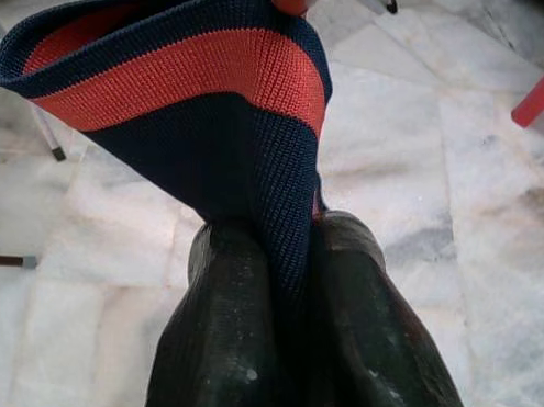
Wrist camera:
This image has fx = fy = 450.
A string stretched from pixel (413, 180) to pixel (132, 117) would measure 96.0 centimeters.
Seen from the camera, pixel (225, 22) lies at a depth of 7.1 centimeters.
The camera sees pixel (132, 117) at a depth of 8.6 centimeters.
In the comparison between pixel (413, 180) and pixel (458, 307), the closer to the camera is pixel (458, 307).
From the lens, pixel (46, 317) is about 80.0 centimeters away.
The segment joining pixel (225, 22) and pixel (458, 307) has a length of 89.1 centimeters.
